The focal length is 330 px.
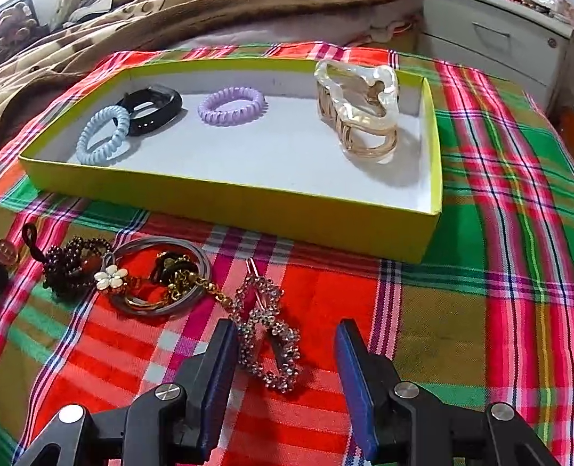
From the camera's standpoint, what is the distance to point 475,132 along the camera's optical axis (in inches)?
8.32

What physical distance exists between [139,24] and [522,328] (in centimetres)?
67.9

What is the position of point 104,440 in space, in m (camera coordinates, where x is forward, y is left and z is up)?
(0.059, 0.045, -0.050)

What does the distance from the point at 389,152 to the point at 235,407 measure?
5.96 inches

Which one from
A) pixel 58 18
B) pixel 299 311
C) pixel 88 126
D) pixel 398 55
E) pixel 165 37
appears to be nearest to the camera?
pixel 299 311

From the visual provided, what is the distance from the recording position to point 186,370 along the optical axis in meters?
0.085

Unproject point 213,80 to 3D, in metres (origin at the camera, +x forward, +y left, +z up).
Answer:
(0.259, 0.063, 0.133)

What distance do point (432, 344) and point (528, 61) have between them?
782 mm

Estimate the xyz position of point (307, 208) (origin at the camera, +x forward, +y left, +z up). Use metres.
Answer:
(0.134, -0.008, 0.010)

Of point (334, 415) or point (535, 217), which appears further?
point (535, 217)

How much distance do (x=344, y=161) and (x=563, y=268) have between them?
145 millimetres

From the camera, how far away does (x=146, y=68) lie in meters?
0.266

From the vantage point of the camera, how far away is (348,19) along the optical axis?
23.55 inches

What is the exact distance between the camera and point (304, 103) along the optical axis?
239 mm

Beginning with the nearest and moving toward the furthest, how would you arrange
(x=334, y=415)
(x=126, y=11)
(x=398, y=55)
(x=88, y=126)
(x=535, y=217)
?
(x=334, y=415), (x=535, y=217), (x=88, y=126), (x=398, y=55), (x=126, y=11)

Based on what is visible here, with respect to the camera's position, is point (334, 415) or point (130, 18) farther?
point (130, 18)

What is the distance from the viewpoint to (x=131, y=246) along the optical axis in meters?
0.154

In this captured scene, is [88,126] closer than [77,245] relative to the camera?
No

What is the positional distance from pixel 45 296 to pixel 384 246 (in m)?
0.176

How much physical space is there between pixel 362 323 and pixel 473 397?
0.184ft

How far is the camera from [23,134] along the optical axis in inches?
10.85

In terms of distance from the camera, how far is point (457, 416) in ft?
0.222

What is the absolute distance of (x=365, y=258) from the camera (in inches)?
5.75
